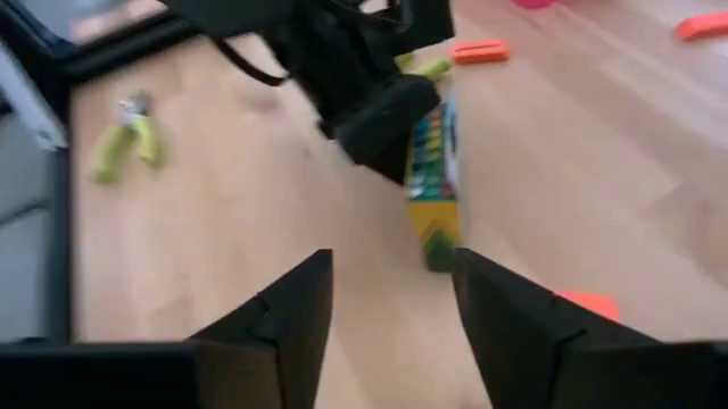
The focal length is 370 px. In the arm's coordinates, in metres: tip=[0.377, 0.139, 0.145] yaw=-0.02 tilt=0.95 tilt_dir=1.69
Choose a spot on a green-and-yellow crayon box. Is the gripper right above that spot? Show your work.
Green-and-yellow crayon box: pixel (430, 180)
Going straight down, the gripper lands at: (425, 361)
Gap right in the picture ≈ 0.014 m
Gap up in the picture ≈ 0.076 m
Picture right, in the arm's axes = (cos(yaw), sin(yaw)) = (cos(-0.02), sin(-0.02)) = (1.000, -0.020)
Picture up, in the arm's axes = (-sin(yaw), cos(yaw)) = (0.020, 1.000)
Move = gap right · picture right + gap up · picture up = 0.014 · (1.000, -0.020) + 0.076 · (0.020, 1.000) = (0.016, 0.076) m
Target = tip + move = (0.377, 0.139) + (0.016, 0.076) = (0.393, 0.215) m
Distance to move = √(0.016² + 0.076²) = 0.078 m
Lined up (within 0.02 m)? 0.078 ≥ 0.02, so no
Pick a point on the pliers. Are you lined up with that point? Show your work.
Pliers: pixel (134, 125)
Going straight down, the gripper lands at: (425, 361)
Gap right in the picture ≈ -0.286 m
Gap up in the picture ≈ 0.240 m
Picture right, in the arm's axes = (cos(yaw), sin(yaw)) = (cos(-0.02), sin(-0.02)) = (1.000, -0.020)
Picture up, in the arm's axes = (-sin(yaw), cos(yaw)) = (0.020, 1.000)
Move = gap right · picture right + gap up · picture up = -0.286 · (1.000, -0.020) + 0.240 · (0.020, 1.000) = (-0.281, 0.246) m
Target = tip + move = (0.377, 0.139) + (-0.281, 0.246) = (0.096, 0.385) m
Distance to move = √((-0.281)² + 0.246²) = 0.373 m
Lined up (within 0.02 m)? 0.373 ≥ 0.02, so no
